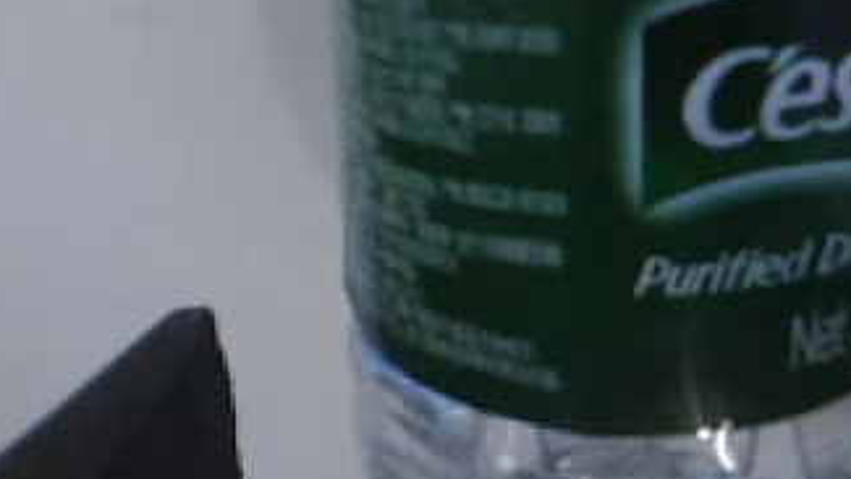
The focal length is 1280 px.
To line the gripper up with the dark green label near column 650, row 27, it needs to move 0.7 centimetres right.
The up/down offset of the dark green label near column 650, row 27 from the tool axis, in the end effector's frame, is 3.6 centimetres up.
